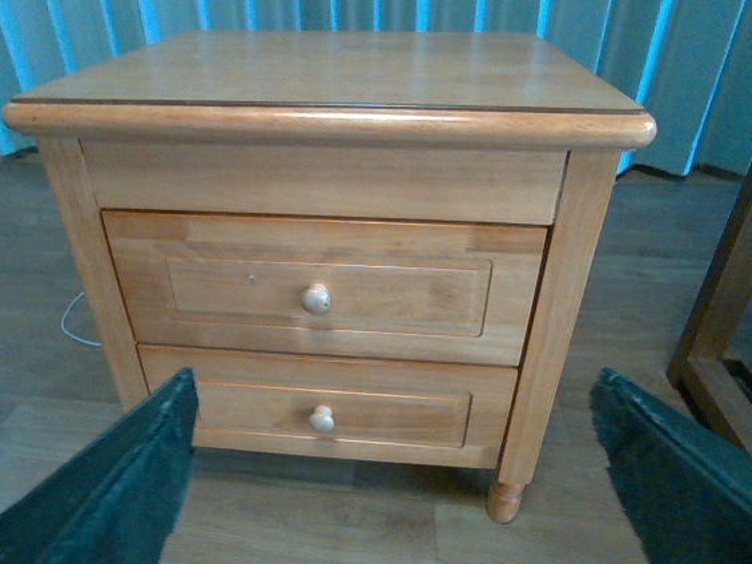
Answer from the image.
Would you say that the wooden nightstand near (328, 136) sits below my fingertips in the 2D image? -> no
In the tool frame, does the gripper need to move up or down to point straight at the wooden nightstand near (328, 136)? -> down
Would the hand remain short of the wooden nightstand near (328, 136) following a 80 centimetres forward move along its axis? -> no
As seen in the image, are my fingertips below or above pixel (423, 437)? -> above
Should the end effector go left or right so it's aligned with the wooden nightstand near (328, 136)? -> left
